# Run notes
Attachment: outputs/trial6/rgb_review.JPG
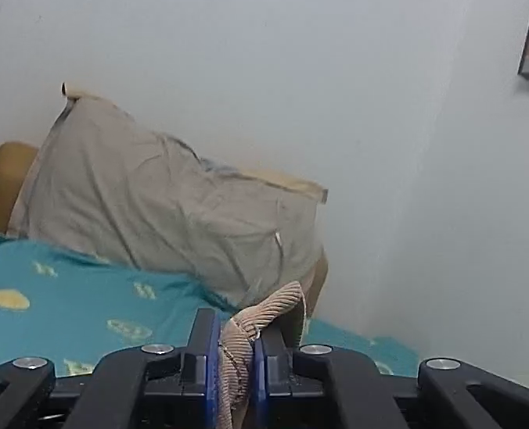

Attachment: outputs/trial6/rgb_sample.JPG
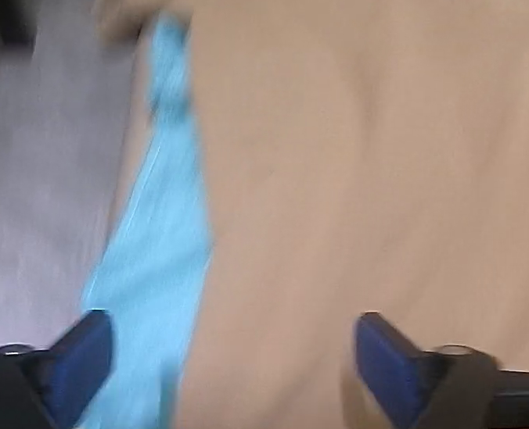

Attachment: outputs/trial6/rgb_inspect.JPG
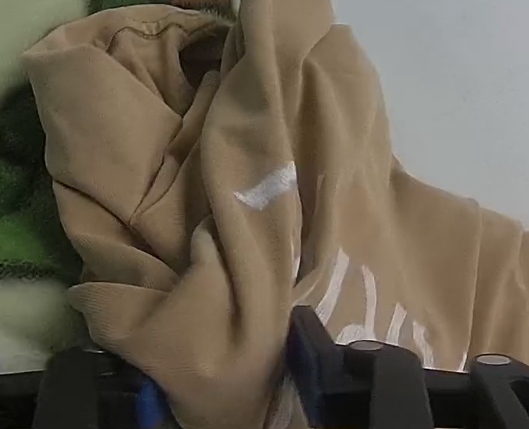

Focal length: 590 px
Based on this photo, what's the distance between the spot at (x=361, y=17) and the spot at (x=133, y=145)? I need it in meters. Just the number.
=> 0.49
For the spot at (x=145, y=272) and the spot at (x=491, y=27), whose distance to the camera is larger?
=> spot at (x=491, y=27)
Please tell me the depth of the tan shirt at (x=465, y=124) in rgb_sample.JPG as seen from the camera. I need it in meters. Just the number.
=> 0.30
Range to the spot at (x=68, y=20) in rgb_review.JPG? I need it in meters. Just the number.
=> 1.30
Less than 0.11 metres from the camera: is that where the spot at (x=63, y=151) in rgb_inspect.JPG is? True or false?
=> false
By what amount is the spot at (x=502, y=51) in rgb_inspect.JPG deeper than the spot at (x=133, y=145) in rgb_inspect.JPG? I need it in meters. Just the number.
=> 0.38
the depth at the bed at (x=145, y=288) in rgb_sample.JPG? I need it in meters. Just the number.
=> 0.28
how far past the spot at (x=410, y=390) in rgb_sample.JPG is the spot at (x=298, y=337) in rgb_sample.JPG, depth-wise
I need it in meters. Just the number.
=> 0.13
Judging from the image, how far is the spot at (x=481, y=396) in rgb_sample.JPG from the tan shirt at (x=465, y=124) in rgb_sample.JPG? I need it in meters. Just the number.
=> 0.24
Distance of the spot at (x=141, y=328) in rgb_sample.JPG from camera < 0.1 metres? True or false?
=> false
